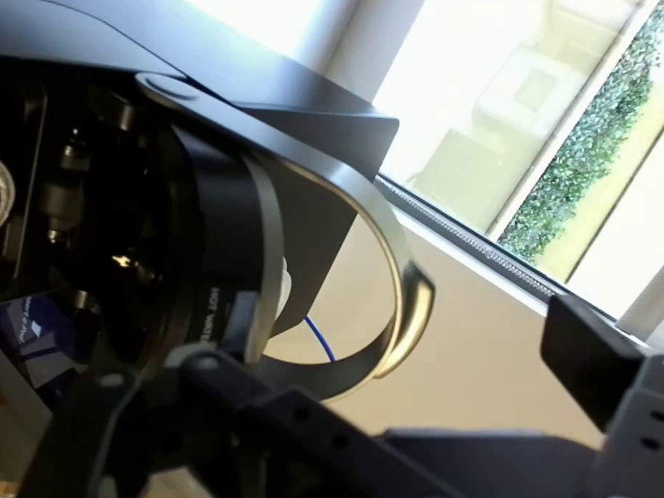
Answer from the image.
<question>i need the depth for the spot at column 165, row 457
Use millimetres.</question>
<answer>Approx. 112 mm</answer>
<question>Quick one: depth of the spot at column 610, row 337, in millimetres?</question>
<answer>Approx. 133 mm</answer>
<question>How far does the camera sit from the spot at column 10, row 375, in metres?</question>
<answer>Approx. 0.334 m</answer>
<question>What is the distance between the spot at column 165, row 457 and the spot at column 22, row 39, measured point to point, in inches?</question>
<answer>Approx. 6.9 in</answer>
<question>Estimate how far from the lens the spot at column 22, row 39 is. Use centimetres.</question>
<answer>Approx. 20.1 cm</answer>
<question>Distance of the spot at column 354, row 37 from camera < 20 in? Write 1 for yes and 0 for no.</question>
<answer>0</answer>
